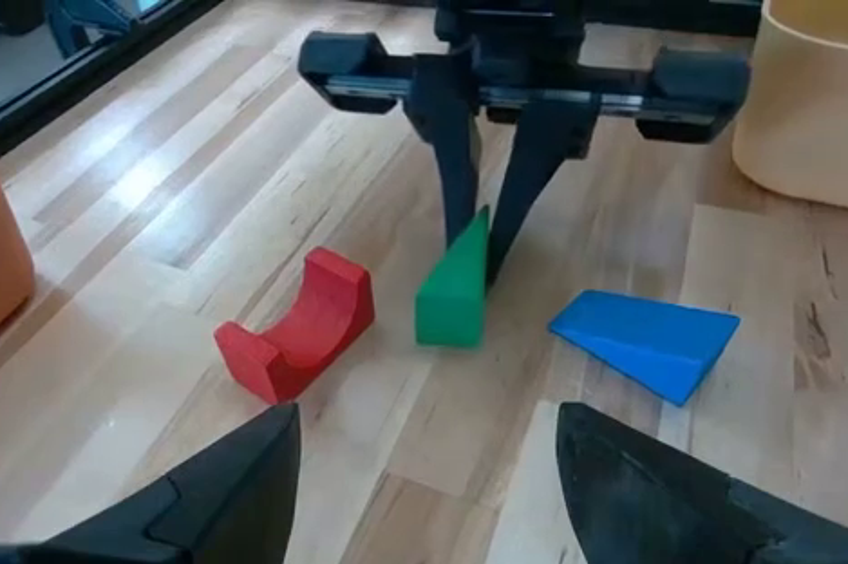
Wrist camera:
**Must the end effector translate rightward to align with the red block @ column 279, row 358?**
No

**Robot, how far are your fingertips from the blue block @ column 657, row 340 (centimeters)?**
About 14 centimeters straight-line.

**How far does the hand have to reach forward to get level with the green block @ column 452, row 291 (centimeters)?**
Approximately 12 centimeters.

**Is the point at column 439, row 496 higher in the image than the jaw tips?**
No.

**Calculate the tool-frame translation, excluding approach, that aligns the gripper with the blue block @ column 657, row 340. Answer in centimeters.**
Move 9 centimeters to the right and 2 centimeters down.

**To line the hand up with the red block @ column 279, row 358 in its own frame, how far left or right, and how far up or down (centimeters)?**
The alignment correction needed for the red block @ column 279, row 358 in the end effector's frame is 5 centimeters to the left and 3 centimeters down.

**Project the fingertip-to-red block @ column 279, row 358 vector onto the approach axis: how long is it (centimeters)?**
10 centimeters more.

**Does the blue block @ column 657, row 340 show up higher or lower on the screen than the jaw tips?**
In the image, the blue block @ column 657, row 340 appears higher than the jaw tips.

